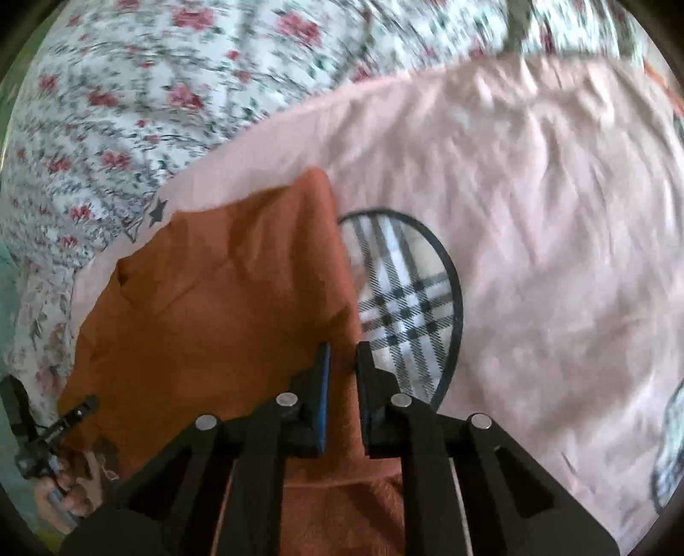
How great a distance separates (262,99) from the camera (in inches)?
9.24

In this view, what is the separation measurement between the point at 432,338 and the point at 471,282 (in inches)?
1.53

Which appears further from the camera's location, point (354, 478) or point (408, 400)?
point (354, 478)

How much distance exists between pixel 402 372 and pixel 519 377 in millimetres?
68

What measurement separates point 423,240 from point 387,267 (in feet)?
0.09

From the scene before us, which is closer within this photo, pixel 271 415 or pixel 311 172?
pixel 271 415

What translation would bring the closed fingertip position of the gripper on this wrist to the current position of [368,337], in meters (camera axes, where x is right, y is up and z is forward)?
(0.017, 0.004, 0.030)

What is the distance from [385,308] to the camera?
15.8 centimetres

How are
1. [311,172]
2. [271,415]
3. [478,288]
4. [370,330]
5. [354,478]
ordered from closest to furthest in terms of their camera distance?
[271,415] < [354,478] < [478,288] < [370,330] < [311,172]

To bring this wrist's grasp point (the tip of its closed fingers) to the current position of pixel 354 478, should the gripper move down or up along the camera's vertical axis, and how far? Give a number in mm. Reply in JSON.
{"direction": "down", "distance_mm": 65}

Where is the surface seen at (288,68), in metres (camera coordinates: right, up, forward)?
(-0.055, 0.232, 0.210)

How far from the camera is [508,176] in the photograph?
0.458 ft

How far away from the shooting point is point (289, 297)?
0.566ft

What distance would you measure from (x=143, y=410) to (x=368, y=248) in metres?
0.26

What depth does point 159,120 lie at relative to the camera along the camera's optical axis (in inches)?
8.60

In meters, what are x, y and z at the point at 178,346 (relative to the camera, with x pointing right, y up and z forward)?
(-0.143, -0.055, 0.201)

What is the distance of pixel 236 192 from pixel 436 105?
0.21 meters

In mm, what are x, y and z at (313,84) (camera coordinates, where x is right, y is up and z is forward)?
(-29, 223, 232)

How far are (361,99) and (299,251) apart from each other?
0.18 m

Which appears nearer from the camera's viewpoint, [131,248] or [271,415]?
[271,415]

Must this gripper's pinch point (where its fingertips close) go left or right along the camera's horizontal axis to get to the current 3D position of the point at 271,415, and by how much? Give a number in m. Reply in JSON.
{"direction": "left", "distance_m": 0.022}

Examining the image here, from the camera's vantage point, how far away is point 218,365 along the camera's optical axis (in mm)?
179

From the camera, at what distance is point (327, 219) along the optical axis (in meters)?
0.17

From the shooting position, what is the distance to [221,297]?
20.1 cm

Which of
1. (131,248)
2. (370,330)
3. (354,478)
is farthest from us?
(131,248)

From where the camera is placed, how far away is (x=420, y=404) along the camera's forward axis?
2.95 inches

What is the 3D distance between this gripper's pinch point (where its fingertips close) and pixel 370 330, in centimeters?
3.6
